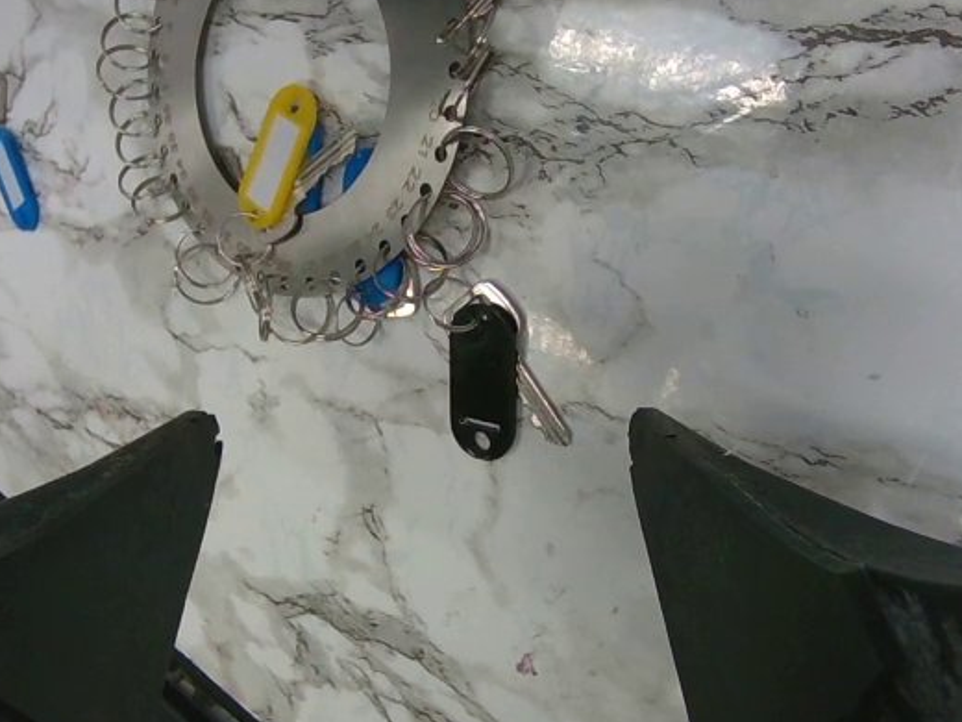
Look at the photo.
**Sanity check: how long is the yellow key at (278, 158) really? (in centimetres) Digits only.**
4.8

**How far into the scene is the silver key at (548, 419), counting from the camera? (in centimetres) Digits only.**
21.1

